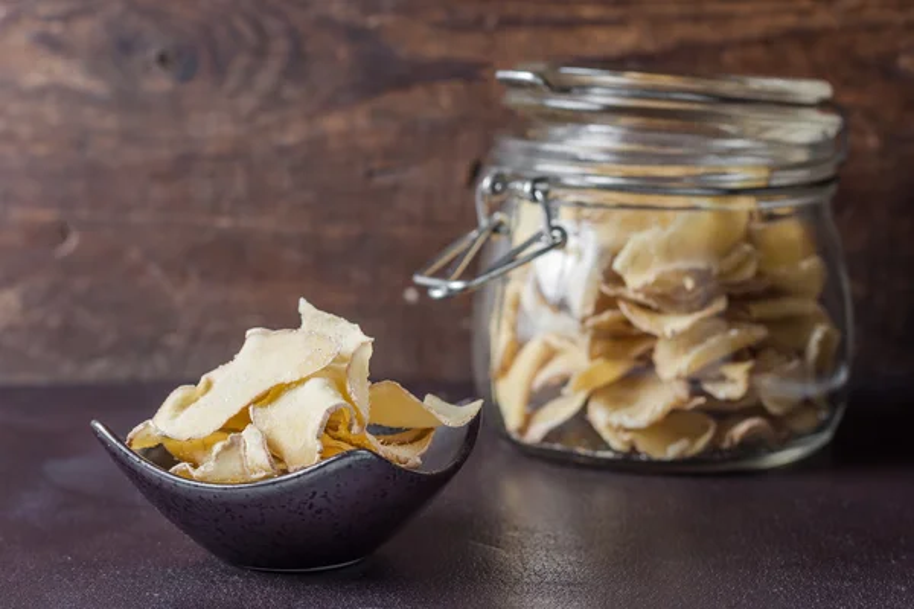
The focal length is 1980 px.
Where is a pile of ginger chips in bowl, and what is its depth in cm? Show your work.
Location: (296, 449)
Edges: (119, 465), (479, 428)
Size in the image = √((479 - 119)² + (465 - 428)²) = 362 px
True size ≈ 9.5 cm
Distance from the camera = focal length × true size / size in the image = 1980 × 9.5 / 362 = 52.0 cm
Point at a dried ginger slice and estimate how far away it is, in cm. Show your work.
Location: (244, 381)
Edges: (159, 428), (326, 335)
Size in the image = √((326 - 159)² + (428 - 335)²) = 191 px
True size ≈ 5.1 cm
Distance from the camera = focal length × true size / size in the image = 1980 × 5.1 / 191 = 52.9 cm
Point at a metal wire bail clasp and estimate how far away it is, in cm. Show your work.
Location: (479, 236)
Edges: (428, 291), (547, 195)
Size in the image = √((547 - 428)² + (291 - 195)²) = 153 px
True size ≈ 5.0 cm
Distance from the camera = focal length × true size / size in the image = 1980 × 5.0 / 153 = 64.7 cm
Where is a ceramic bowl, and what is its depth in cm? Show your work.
Location: (299, 504)
Edges: (156, 507), (457, 471)
Size in the image = √((457 - 156)² + (507 - 471)²) = 303 px
True size ≈ 7.9 cm
Distance from the camera = focal length × true size / size in the image = 1980 × 7.9 / 303 = 51.6 cm
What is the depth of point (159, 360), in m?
0.764
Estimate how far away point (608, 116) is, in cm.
63.1
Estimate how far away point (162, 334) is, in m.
0.762
